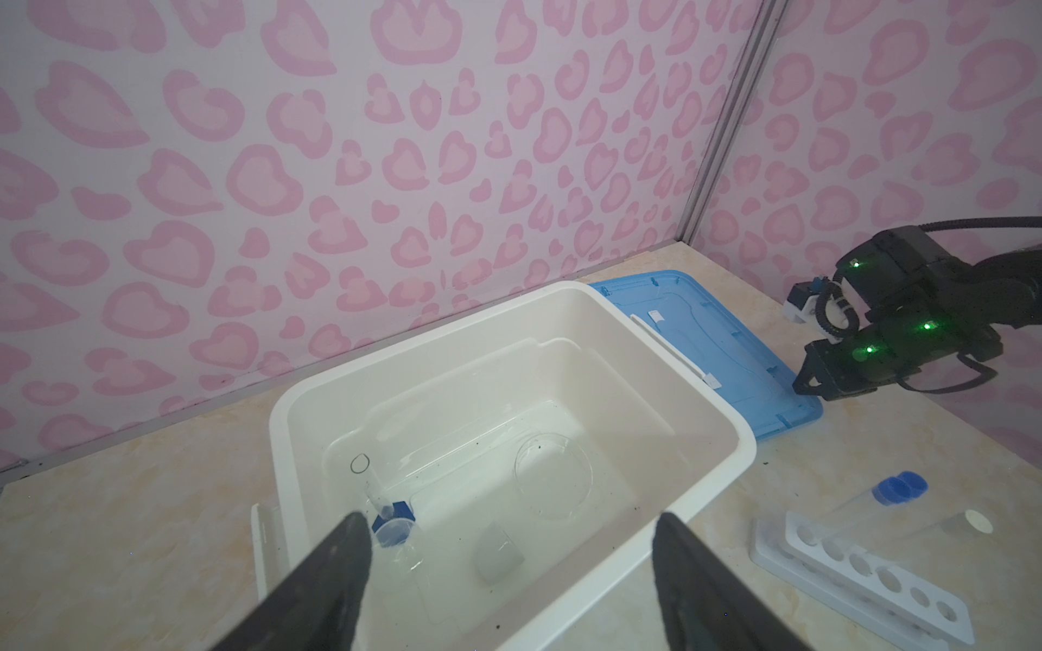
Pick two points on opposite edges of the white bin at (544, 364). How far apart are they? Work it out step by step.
Actual size ≈ 23.7 cm
Edge pixels: (388, 347), (601, 594)
Size in pixels = √((601 - 388)² + (594 - 347)²) = 326 px
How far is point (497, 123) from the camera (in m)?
0.499
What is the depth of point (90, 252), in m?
0.360
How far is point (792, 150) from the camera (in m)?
0.651
